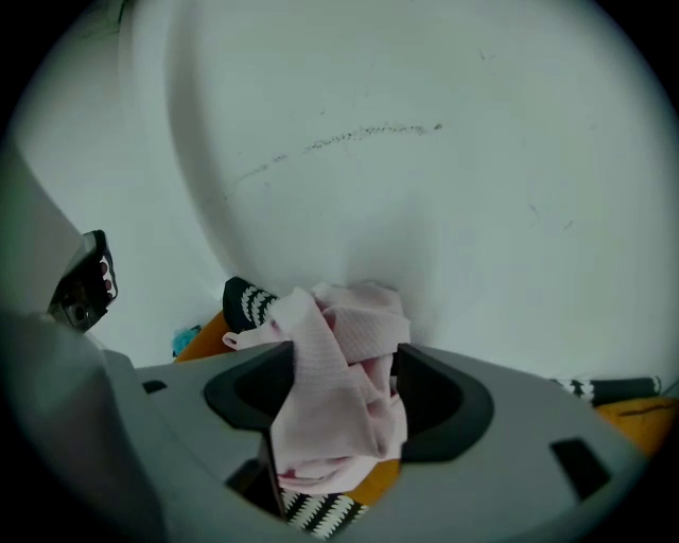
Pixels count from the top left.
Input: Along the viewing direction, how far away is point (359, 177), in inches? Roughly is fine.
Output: Roughly 5 inches.
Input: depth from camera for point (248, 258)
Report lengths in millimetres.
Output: Approximately 322 millimetres.
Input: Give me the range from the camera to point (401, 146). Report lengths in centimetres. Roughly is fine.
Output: I'd estimate 9 centimetres.
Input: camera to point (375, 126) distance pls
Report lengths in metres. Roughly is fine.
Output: Point (375, 126) sits about 0.09 metres away.
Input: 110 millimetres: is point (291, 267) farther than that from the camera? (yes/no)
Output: yes
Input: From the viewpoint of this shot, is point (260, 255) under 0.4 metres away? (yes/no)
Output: yes
